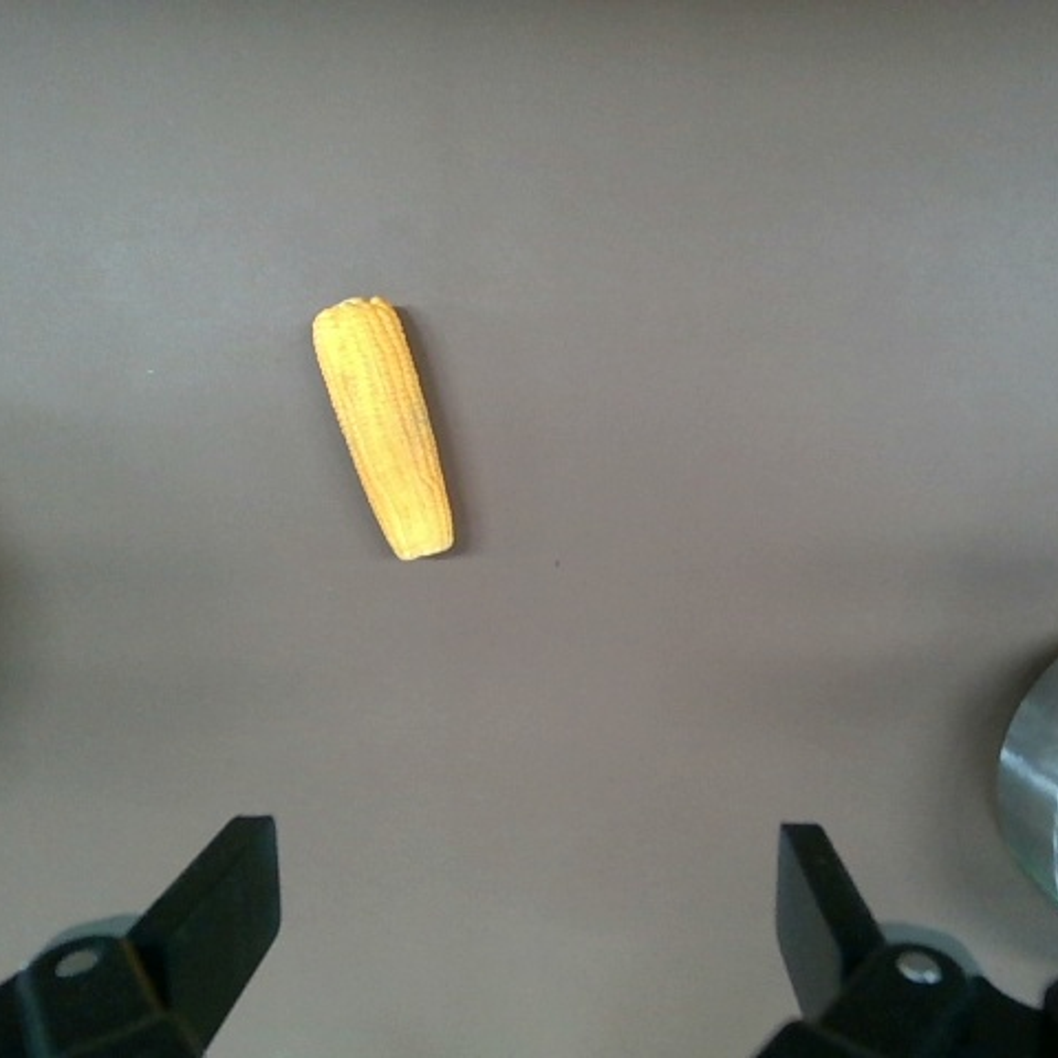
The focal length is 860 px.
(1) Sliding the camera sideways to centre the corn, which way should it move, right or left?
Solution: left
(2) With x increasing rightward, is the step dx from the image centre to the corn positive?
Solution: no
